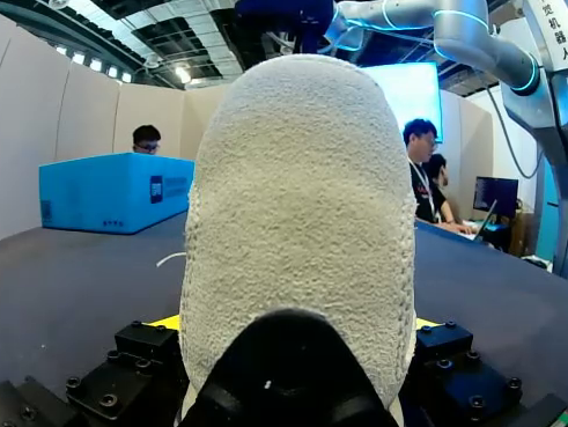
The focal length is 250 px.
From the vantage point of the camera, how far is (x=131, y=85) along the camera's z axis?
1.935 m

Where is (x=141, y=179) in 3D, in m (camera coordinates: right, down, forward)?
(-0.262, -0.062, 0.393)

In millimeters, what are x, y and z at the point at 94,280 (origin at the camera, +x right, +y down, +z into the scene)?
(-194, 66, 187)

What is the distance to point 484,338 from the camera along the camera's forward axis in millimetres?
112

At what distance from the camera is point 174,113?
2425mm

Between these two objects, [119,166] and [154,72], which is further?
[154,72]

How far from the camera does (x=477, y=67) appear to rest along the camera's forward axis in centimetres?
32.6

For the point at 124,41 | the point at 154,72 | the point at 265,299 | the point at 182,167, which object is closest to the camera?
the point at 265,299

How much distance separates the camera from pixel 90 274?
19.8cm

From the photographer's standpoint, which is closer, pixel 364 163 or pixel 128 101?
pixel 364 163

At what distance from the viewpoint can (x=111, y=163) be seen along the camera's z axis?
34.2 centimetres

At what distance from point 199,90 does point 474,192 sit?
3.268 metres

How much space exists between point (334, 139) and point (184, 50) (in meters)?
6.061

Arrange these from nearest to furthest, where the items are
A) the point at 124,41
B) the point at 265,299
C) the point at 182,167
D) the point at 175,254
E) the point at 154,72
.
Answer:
the point at 265,299
the point at 175,254
the point at 182,167
the point at 124,41
the point at 154,72

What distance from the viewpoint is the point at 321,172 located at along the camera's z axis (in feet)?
0.197

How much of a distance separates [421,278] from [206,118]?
270.3 cm

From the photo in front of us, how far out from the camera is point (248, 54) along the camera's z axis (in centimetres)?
474.1

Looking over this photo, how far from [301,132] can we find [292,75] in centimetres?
2.0

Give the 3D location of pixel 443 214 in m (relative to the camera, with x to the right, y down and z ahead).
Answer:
(1.066, 0.003, 1.390)

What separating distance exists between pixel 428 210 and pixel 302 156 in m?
1.517

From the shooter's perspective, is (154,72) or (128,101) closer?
(128,101)

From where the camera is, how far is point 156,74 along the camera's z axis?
462.1cm

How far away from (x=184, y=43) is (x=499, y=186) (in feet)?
19.626
